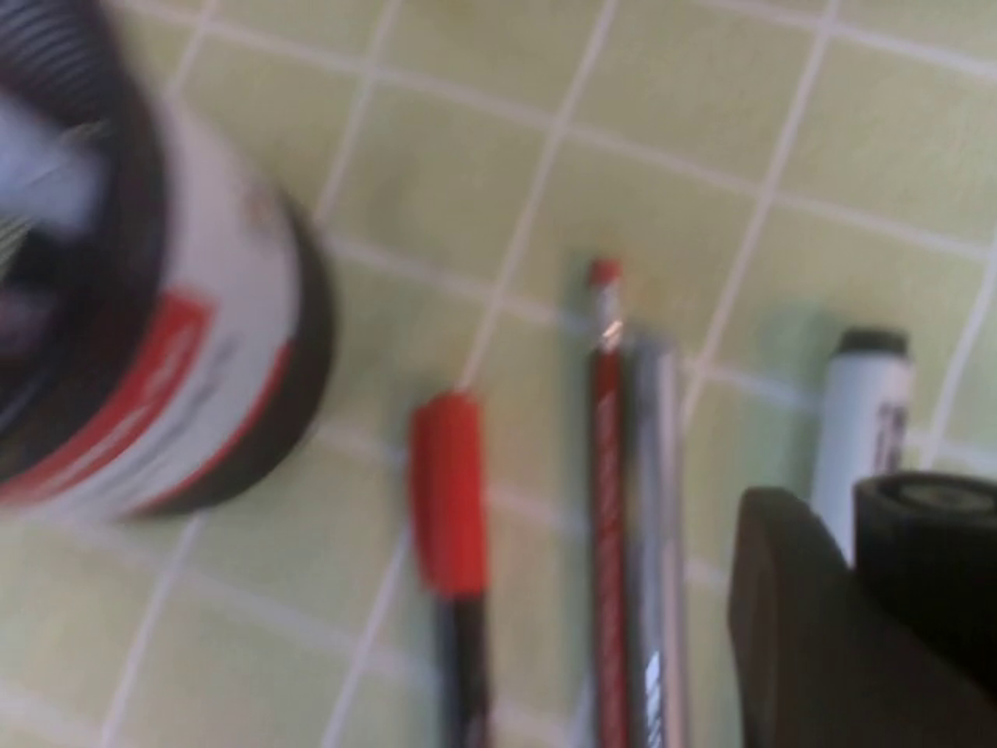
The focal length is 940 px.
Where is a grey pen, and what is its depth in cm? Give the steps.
Pixel: (656, 575)
Edges: (628, 540), (681, 539)
Size in the image = sqrt((681 - 628)**2 + (540 - 539)**2) = 53 px
Physical size ~ 1.1 cm
Depth = focal length * physical size / size in the image = 940 * 1.1 / 53 = 19.5 cm
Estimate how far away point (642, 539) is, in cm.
19.3
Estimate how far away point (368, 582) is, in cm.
20.5
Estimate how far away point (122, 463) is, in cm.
15.3
